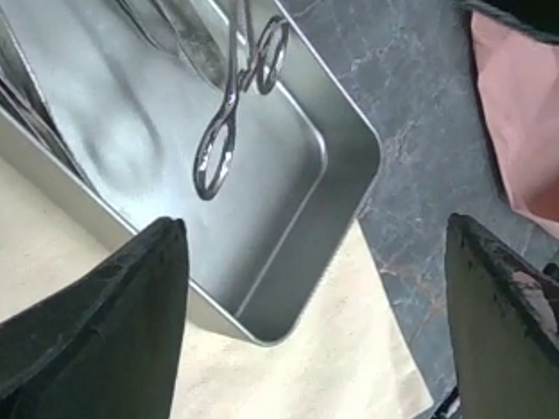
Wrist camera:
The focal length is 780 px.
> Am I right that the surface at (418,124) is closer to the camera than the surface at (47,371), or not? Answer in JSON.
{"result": false}
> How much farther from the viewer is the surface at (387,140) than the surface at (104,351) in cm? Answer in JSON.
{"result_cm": 23.5}
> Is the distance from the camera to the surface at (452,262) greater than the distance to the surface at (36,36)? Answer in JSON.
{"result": false}
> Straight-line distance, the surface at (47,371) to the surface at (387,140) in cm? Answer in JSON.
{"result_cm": 26.3}
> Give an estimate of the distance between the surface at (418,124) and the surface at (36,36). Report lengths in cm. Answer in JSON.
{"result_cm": 18.1}
